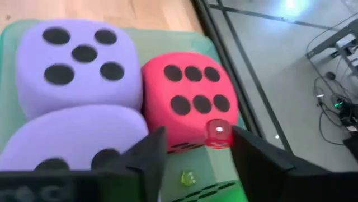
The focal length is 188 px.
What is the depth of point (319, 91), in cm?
206.5
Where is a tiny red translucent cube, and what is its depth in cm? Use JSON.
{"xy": [217, 135], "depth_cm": 9.5}
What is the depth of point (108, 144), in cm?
11.1
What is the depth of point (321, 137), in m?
1.74
